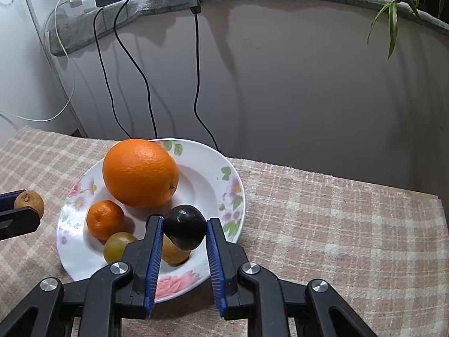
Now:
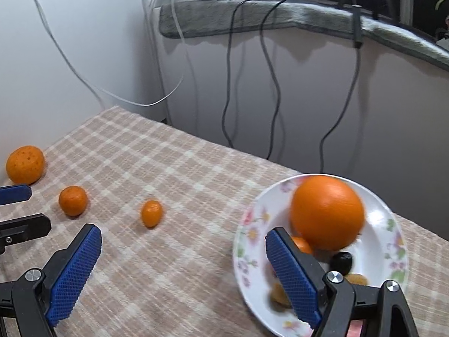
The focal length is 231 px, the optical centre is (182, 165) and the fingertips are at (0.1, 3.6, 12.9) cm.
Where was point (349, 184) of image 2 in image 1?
[179, 143]
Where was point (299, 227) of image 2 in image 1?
[110, 190]
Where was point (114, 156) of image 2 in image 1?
[16, 167]
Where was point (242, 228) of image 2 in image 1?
[69, 199]
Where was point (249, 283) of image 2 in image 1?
[67, 241]
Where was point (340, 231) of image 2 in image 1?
[150, 188]
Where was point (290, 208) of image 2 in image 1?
[106, 175]
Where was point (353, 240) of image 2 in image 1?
[169, 195]
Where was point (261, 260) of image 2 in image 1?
[86, 224]
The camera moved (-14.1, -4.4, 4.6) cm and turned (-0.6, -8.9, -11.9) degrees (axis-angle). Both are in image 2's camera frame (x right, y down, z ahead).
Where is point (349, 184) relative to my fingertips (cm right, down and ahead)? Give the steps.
In image 1: (179, 143)
Lens distortion: too large to triangulate
Depth: about 20.2 cm
Right of the camera: about 18.2 cm
Down from the camera: about 2.0 cm
From the fingertips = (right, down, depth) - fingertips = (18.2, 2.0, 20.2) - (0.1, 3.6, 12.9) = (18.1, -1.6, 7.3) cm
Between the fingers? no
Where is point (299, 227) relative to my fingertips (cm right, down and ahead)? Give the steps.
In image 1: (110, 190)
Lens distortion: too large to triangulate
Depth: about 17.9 cm
Right of the camera: about 10.3 cm
Down from the camera: about 5.4 cm
From the fingertips = (right, down, depth) - fingertips = (10.3, 5.4, 17.9) - (0.1, 3.6, 12.9) = (10.2, 1.8, 5.0) cm
Between the fingers? no
